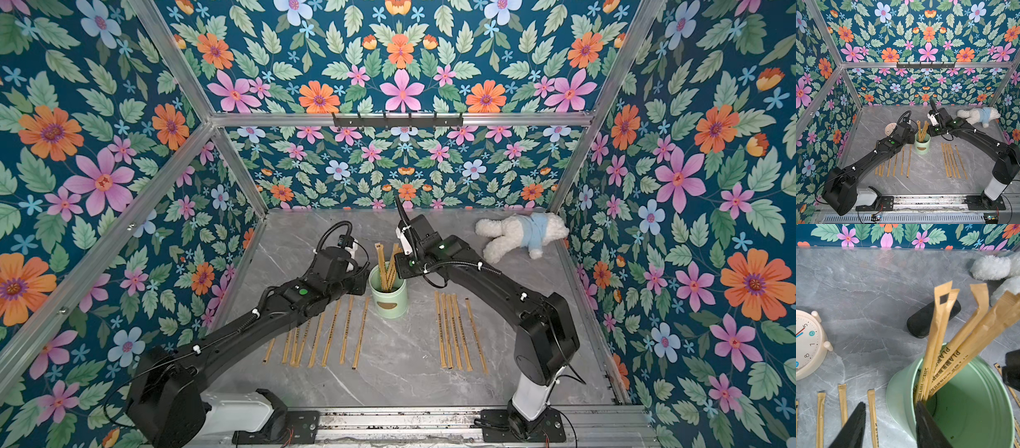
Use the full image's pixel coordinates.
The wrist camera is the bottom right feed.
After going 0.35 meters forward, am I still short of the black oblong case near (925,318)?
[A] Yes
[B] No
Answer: [B] No
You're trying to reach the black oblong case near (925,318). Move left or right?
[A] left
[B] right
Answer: [B] right
